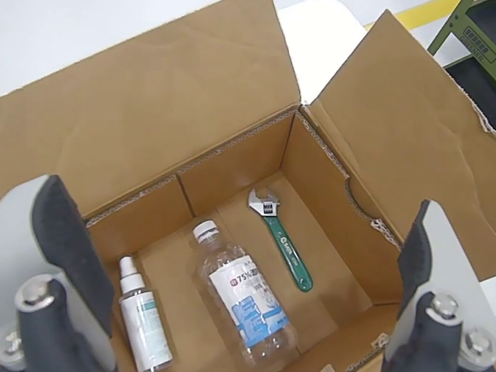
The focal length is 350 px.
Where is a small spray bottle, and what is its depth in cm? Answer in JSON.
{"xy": [138, 305], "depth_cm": 36.1}
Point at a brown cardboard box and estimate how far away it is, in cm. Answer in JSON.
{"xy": [161, 131], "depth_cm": 27.1}
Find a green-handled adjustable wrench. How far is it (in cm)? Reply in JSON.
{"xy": [268, 203], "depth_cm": 42.6}
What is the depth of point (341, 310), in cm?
39.9
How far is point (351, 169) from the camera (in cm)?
31.7
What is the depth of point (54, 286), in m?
0.08
